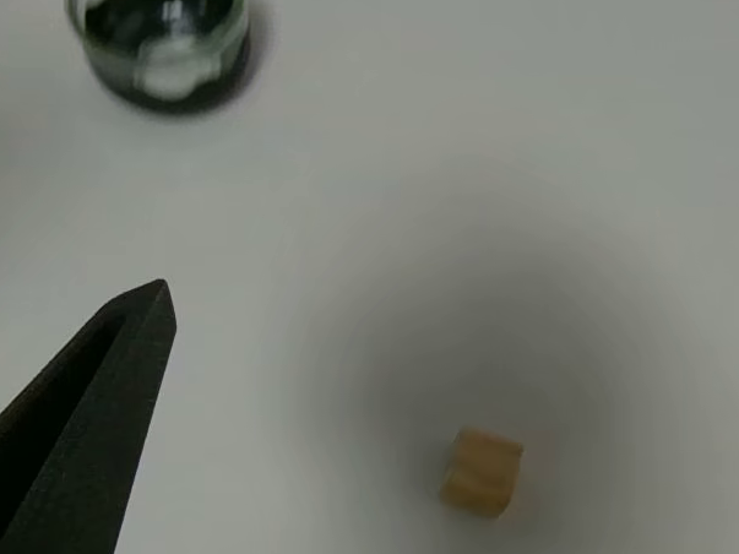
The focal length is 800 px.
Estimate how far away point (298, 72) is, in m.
0.397
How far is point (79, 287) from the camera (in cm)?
34.4
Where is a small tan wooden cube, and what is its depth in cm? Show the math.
Position in the image: (484, 459)
Endpoints: (471, 511), (493, 434)
Apparent size = √((493 - 471)² + (511 - 434)²) = 80 px
Physical size ≈ 3.1 cm
Depth = focal length · physical size / apparent size = 800 · 3.1 / 80 = 31.0 cm
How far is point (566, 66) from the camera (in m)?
0.414
